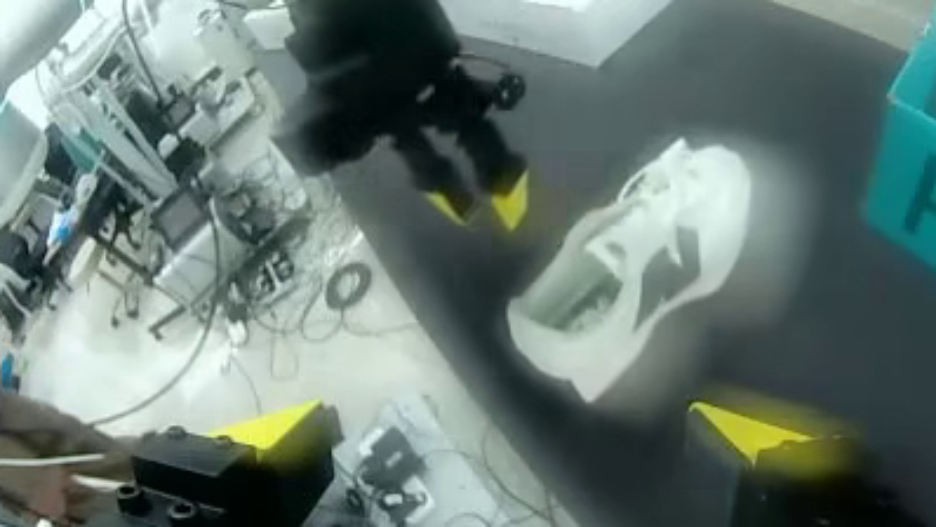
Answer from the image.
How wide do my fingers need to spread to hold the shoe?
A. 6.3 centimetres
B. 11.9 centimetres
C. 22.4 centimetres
B
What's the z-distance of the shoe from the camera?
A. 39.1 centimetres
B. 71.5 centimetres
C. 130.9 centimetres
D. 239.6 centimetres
A
